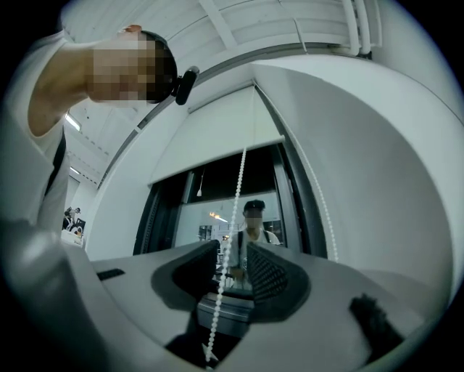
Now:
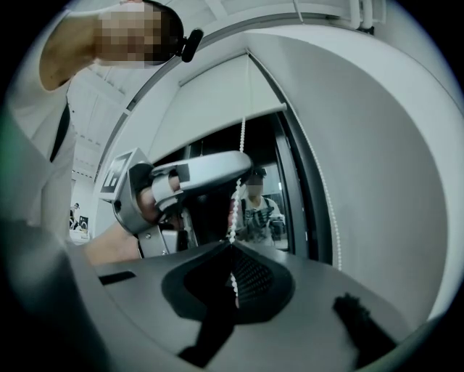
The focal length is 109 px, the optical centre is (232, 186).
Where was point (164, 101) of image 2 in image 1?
[172, 127]
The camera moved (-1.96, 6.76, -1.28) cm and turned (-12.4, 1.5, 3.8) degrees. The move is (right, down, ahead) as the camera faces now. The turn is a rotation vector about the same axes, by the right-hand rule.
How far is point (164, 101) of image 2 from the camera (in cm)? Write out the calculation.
Same point in image 1: (172, 127)
Lens distortion: too large to triangulate
Depth ≈ 68.3 cm
